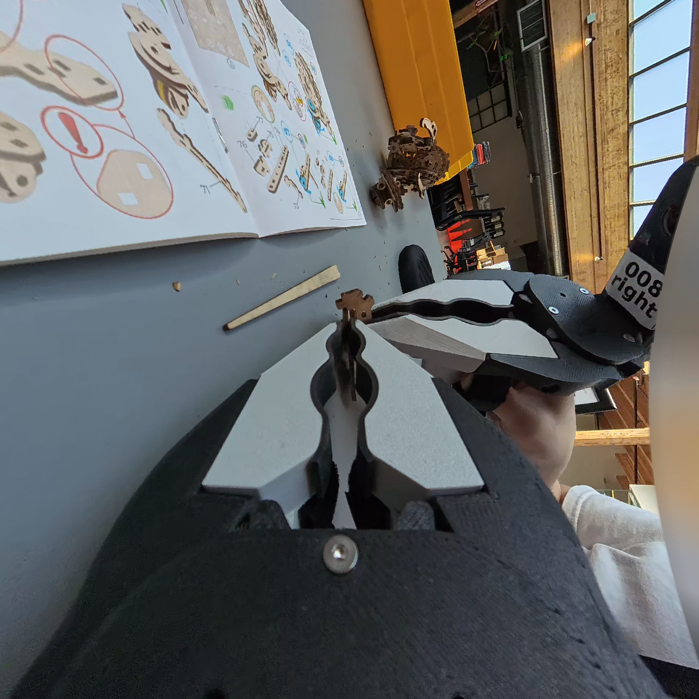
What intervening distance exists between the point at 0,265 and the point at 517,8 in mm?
7967

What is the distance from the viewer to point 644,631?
208 mm

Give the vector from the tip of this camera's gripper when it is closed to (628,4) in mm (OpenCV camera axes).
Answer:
(4279, -5274, 4343)

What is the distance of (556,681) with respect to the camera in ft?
0.124

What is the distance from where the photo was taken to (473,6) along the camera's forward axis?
185.38 inches

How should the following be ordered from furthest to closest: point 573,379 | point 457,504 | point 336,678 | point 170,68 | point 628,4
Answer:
point 628,4, point 573,379, point 170,68, point 457,504, point 336,678

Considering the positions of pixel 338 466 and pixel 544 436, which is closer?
pixel 338 466

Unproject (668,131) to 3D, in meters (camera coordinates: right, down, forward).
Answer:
(5.040, -3.440, 4.637)

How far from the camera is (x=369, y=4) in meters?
0.400

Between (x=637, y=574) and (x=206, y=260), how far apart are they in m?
0.371

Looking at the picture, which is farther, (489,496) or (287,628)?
(489,496)

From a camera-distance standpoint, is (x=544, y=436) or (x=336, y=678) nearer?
(x=336, y=678)

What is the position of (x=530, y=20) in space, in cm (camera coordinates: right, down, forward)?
(304.7, -551.6, 492.3)

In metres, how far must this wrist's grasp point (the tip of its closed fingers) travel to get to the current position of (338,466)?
0.079

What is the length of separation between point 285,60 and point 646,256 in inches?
9.32

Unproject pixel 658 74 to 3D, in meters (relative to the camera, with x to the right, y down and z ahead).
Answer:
(4.720, -4.213, 4.486)

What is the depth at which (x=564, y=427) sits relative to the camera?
0.650ft

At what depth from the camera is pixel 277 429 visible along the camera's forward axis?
78mm

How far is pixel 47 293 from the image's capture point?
0.219 feet

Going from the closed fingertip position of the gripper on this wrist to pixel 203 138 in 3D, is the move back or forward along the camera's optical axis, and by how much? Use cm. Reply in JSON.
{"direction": "back", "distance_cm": 5.2}

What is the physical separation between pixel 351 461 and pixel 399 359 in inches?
3.71

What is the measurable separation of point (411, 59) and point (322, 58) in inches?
10.31

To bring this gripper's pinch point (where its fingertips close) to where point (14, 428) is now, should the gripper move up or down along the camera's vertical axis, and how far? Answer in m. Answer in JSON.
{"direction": "down", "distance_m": 0.030}

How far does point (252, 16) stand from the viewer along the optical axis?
150mm

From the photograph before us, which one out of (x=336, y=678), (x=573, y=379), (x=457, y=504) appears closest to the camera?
(x=336, y=678)

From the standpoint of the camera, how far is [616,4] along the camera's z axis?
4.565 meters

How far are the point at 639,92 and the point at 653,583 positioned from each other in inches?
308.54
